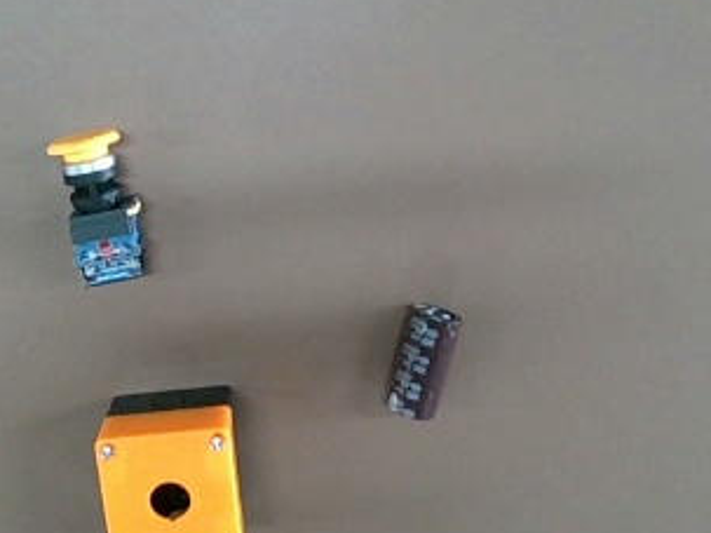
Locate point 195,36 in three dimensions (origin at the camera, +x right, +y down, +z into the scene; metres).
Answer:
(-0.086, -0.124, 0.481)

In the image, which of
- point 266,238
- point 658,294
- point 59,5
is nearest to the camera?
point 59,5

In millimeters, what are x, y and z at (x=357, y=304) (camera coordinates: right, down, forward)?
(0, 22, 531)

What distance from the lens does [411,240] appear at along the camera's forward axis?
20.67 inches

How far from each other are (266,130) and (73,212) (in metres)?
0.114

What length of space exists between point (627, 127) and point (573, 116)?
0.032 meters

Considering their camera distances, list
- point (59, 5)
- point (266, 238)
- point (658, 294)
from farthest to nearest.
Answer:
point (658, 294) > point (266, 238) > point (59, 5)

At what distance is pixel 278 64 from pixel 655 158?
0.221 metres

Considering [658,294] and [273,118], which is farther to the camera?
[658,294]

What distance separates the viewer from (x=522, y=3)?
0.498 meters

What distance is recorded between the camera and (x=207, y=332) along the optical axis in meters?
0.525

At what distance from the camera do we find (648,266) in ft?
1.792

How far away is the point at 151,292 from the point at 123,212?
5.7cm

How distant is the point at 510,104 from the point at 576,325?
0.138m

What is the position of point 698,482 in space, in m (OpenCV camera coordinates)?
(0.213, 0.135, 0.587)

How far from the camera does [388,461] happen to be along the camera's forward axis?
0.560 meters

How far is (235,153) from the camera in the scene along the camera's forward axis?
0.500m

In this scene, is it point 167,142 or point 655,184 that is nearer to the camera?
point 167,142

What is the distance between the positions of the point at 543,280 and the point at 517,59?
12.8 centimetres

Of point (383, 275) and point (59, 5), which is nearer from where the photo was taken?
point (59, 5)

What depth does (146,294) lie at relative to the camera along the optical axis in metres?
0.515

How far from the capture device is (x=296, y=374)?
21.18 inches

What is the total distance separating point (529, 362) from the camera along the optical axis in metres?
0.553
